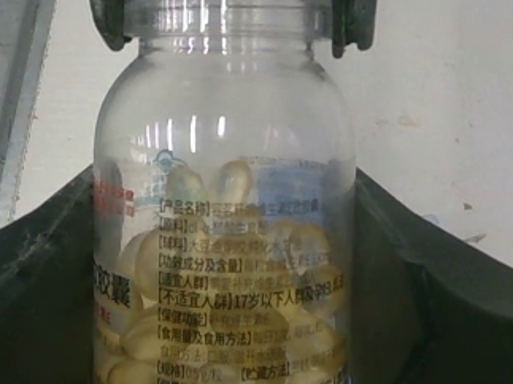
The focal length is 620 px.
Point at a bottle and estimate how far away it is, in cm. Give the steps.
Pixel: (226, 148)
Edge pixels: (96, 215), (351, 215)
Apparent span = 351 - 96 = 255 px
Actual span ~ 4.6 cm
Distance = focal length * actual span / apparent span = 620 * 4.6 / 255 = 11.2 cm
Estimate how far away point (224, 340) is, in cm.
9.9
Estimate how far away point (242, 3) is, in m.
0.102
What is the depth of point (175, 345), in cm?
10.1
